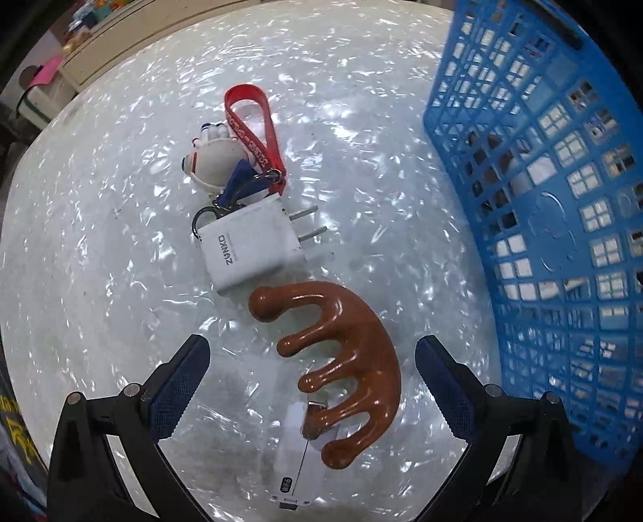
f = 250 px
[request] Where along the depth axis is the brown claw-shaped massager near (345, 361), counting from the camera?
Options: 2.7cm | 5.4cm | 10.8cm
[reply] 10.8cm
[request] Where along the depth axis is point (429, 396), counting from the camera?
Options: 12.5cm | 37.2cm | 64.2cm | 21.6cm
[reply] 12.5cm
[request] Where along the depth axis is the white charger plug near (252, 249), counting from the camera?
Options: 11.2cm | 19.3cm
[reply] 11.2cm
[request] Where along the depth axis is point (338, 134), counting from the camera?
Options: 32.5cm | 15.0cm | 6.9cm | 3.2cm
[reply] 15.0cm
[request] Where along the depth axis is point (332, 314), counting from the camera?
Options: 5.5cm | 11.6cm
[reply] 11.6cm
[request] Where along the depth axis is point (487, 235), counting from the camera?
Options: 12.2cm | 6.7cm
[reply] 12.2cm
